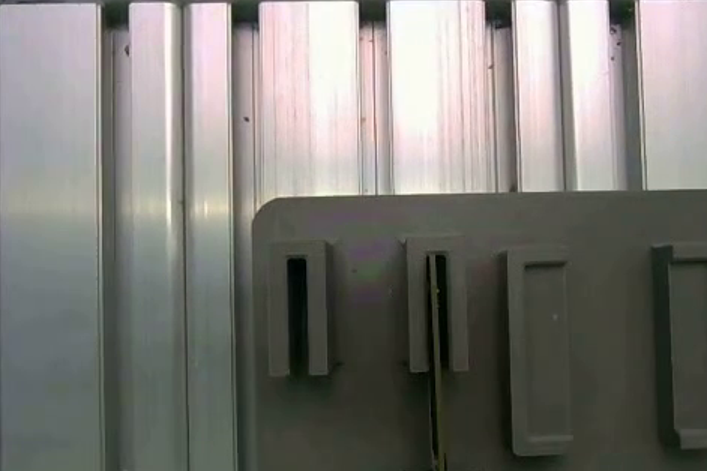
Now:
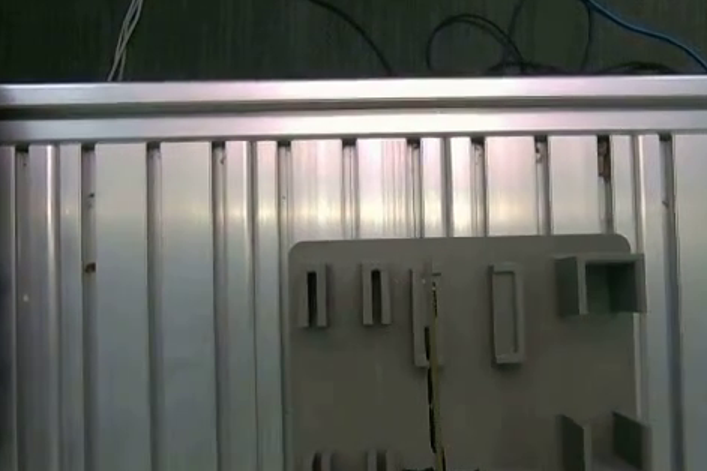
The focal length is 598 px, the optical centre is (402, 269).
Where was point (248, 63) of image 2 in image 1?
hidden
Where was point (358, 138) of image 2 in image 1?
[390, 1]
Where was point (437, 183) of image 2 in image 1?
[544, 89]
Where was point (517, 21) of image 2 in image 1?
out of view
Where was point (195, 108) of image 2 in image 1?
out of view
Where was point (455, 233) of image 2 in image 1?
[579, 184]
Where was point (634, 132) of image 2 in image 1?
out of view
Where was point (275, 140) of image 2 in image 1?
[228, 1]
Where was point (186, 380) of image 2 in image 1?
out of view
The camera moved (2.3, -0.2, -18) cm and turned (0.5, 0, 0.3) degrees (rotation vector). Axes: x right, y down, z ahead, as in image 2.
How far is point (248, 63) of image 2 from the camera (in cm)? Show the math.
Match in image 1: hidden, so can't triangulate
Depth by eye ≈ 120.1 cm
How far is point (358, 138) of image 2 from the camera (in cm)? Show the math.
Match in image 1: (390, 1)
Lens distortion: small
Without the rotation = (390, 1) rotated by (-0.5, 0, -0.3) degrees = (389, 7)
Parallax in y = 7 − 138 = -131 px
Pixels from centre = 7 − 269 = -262 px
Depth = (focal length × move down − pixels from centre × move ahead) / parallax = (598 × (-0.2) − (-262) × (-18)) / (-131) = (-119.6 − 4716) / (-131) = -4835.6 / (-131) = 36.9 cm
